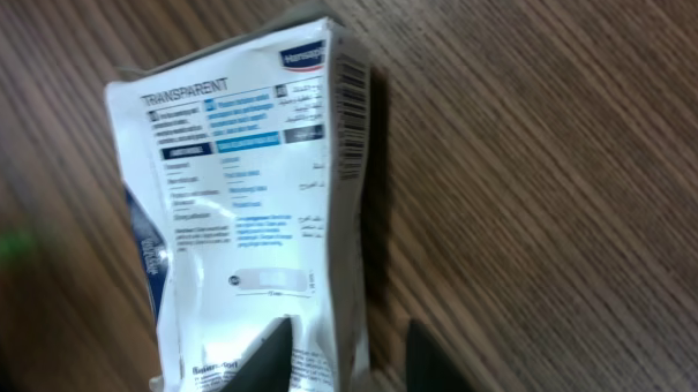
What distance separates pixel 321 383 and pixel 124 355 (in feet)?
0.356

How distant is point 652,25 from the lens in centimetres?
8.6

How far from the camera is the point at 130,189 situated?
123mm

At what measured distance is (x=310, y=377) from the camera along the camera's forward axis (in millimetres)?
100

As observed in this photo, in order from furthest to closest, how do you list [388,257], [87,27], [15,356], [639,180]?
[15,356] → [87,27] → [388,257] → [639,180]

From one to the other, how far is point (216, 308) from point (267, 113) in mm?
61

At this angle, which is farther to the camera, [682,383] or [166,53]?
[166,53]

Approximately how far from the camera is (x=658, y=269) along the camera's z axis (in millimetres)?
93

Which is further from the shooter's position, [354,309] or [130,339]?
[130,339]

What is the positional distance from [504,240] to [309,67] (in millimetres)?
69

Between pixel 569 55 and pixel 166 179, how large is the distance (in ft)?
0.383

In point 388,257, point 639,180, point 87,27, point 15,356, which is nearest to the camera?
point 639,180

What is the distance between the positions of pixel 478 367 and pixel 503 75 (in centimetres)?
8.3

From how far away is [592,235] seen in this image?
0.096 metres

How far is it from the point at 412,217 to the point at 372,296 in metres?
0.029

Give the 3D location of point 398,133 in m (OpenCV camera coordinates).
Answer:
(0.014, -0.018, 0.108)

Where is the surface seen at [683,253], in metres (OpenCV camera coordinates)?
(0.082, 0.014, 0.090)

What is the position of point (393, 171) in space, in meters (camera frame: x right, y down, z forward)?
(0.013, -0.007, 0.110)

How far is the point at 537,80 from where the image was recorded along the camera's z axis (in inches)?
3.73

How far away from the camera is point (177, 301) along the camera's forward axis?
0.395 feet

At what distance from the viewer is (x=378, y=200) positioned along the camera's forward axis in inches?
4.42

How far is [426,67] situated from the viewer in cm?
10.3
